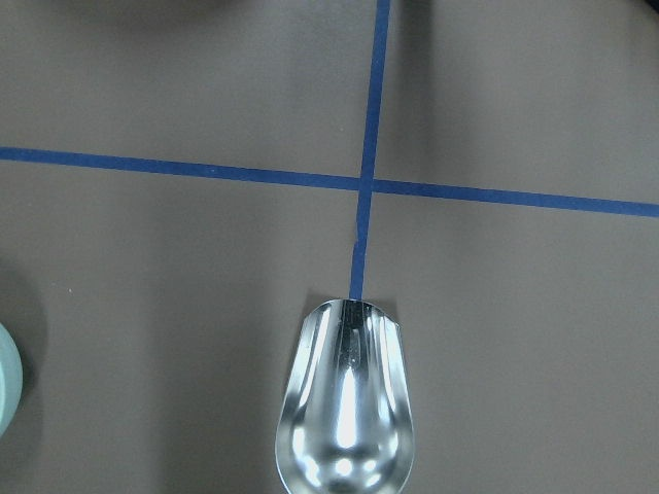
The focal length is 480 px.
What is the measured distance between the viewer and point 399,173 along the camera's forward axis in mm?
368

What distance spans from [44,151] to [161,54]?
11.7 centimetres

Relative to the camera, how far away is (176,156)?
367 mm

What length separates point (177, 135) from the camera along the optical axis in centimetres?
36.7

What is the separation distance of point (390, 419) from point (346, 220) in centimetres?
15.0

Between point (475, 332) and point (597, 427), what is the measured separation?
4.84 inches

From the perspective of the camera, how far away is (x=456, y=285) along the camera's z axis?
370mm

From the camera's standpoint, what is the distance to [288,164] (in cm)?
36.8

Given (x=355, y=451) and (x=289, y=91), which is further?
(x=289, y=91)

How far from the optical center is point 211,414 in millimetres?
371

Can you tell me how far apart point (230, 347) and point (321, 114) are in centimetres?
19.4

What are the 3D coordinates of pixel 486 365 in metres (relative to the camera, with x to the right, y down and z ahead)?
(0.121, 0.094, 0.371)

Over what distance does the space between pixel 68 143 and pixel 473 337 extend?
1.139ft

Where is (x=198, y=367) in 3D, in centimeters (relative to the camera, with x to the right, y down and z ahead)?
(-10.3, 9.5, 37.0)

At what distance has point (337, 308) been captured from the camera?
0.36 meters

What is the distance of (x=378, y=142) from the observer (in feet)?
1.21

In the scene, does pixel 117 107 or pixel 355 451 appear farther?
pixel 117 107

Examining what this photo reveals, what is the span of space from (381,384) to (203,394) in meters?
0.14

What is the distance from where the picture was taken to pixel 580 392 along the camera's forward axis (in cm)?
37.2

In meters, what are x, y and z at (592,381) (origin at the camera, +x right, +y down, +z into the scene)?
(0.205, 0.107, 0.372)
